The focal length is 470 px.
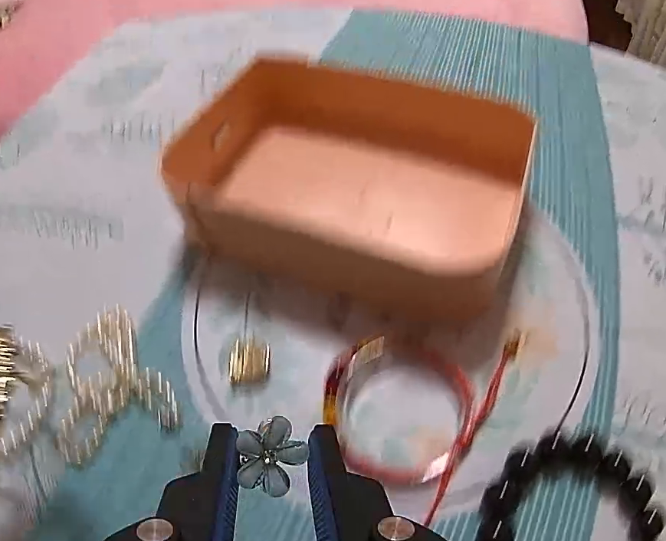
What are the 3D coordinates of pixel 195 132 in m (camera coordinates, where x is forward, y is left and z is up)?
(0.249, 0.074, 0.079)

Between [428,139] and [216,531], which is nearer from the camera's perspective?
[216,531]

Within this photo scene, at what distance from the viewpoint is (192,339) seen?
7.85 inches

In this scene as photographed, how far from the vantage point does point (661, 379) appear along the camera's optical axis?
0.611 ft

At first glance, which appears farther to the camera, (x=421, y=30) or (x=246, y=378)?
(x=421, y=30)

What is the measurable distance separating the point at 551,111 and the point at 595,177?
6.0cm

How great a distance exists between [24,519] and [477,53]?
1.325 feet

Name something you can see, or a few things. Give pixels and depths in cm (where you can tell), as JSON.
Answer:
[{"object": "red cord bracelet", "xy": [394, 413]}, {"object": "black bead bracelet", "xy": [587, 504]}, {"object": "gold pendant", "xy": [249, 365], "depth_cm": 19.1}]

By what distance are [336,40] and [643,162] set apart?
23.5cm

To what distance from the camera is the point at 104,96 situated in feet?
1.014

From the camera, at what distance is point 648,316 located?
0.204 meters

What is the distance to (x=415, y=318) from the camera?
20.4cm

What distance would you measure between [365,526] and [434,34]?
0.353 meters

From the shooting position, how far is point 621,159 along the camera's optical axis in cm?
26.4

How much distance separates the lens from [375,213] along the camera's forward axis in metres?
0.242

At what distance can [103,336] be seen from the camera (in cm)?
20.0

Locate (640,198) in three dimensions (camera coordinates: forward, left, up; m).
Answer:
(0.247, -0.193, 0.050)

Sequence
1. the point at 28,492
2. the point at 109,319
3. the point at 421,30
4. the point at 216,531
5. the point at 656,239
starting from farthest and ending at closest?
1. the point at 421,30
2. the point at 656,239
3. the point at 109,319
4. the point at 28,492
5. the point at 216,531
